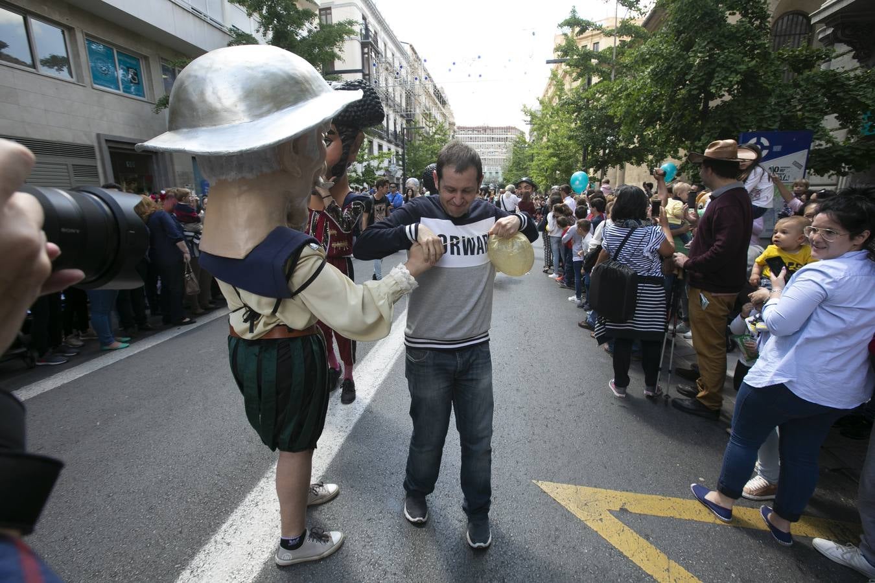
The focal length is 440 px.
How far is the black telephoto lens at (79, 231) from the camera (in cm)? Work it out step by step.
Endpoints: (22, 188), (142, 285)
Real span ~ 41.9 cm
Apparent span = sqrt((142 - 22)**2 + (285 - 188)**2) = 154 px
Distance = focal length * real span / apparent span = 440 * 41.9 / 154 = 119.7 cm
